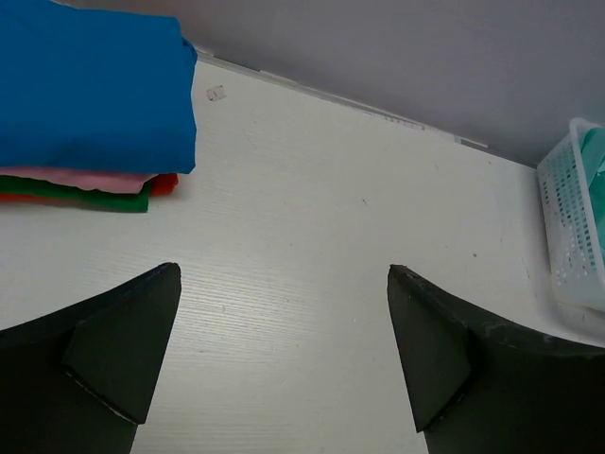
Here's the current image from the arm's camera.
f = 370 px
Q1. Point [50, 301] or point [383, 385], farther from camera?
A1. point [383, 385]

Q2. Point [379, 296] or point [31, 399], farther from camera?
A2. point [379, 296]

Q3. does point [130, 267] exceed 0.3 meters in distance from the camera
(yes/no)
A3. yes

Q4. depth of point [164, 199]
Report lengths in m.
A4. around 0.450 meters

Q5. Find the distance between point [145, 220] and the camera. Report lengths in m.
A5. around 0.433 meters

Q6. Could you work out the distance between point [50, 301] and point [164, 199]? Report lengths in m.
A6. around 0.162 meters

Q7. What is the Euclidean distance between point [379, 296] and point [31, 399]? Report lengths in m.
A7. around 0.467 meters

